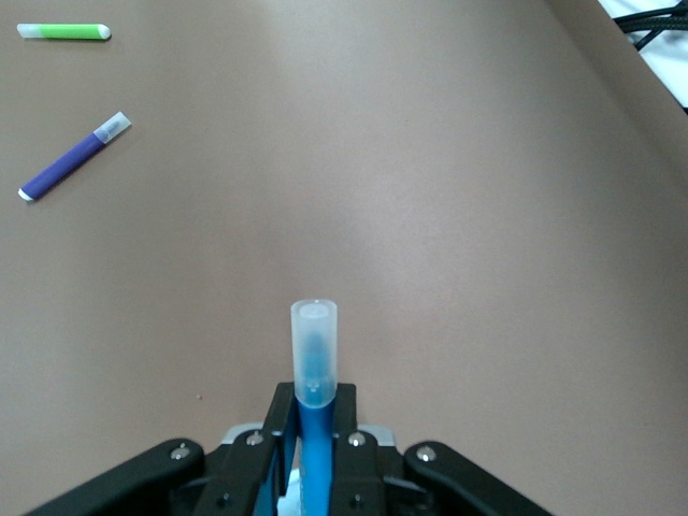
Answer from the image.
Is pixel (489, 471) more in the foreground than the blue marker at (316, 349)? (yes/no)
No.
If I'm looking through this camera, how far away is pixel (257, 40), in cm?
44.9 cm.
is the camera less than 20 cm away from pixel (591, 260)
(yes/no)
No.
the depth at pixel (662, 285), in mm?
287 mm.
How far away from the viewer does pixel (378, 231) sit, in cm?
34.2 cm.
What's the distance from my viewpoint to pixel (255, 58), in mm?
440 mm.
